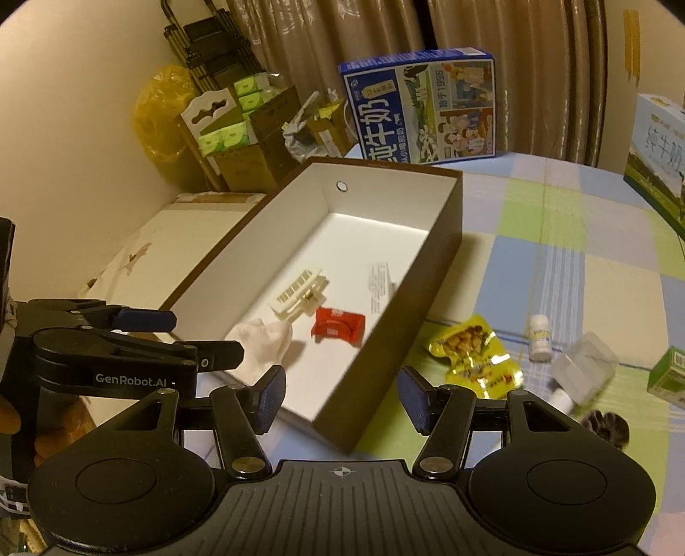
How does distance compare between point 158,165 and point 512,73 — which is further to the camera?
point 158,165

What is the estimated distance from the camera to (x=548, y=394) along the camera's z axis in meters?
0.276

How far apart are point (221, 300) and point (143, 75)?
1.548 metres

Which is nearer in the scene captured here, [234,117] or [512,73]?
[512,73]

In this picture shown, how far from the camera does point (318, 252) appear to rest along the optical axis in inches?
19.53

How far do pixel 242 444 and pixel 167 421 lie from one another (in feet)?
0.071

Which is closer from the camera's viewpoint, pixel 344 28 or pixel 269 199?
pixel 269 199

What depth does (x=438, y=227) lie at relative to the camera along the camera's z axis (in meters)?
0.317

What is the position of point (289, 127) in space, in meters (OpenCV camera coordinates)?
(-0.201, -0.635, 1.084)

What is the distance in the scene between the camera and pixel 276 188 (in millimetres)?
441

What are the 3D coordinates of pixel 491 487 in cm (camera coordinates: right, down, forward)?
(2.8, 3.6, 4.7)

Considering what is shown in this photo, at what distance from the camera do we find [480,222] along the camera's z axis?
45.7 cm

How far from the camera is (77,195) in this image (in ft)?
3.477

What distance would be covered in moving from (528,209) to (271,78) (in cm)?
130.3

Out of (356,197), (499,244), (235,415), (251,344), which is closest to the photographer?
(235,415)

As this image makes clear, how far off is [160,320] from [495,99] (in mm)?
619

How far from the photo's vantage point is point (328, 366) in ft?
1.199

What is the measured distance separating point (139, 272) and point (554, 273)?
1401 mm

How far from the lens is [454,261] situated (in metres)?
0.422

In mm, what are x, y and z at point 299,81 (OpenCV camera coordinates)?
(-245, -1217, 1511)

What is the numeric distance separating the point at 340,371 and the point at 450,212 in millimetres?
222

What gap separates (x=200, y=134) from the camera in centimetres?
110.5

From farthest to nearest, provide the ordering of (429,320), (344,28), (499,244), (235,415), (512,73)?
(344,28) → (512,73) → (499,244) → (429,320) → (235,415)
